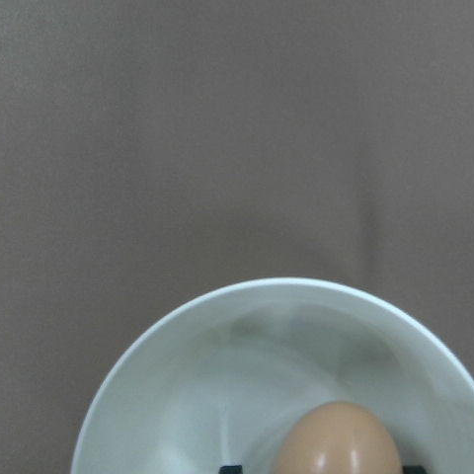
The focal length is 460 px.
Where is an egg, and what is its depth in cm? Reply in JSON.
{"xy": [339, 438], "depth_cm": 14.2}
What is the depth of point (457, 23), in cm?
17.3
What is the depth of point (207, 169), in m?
0.18
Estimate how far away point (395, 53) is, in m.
0.17
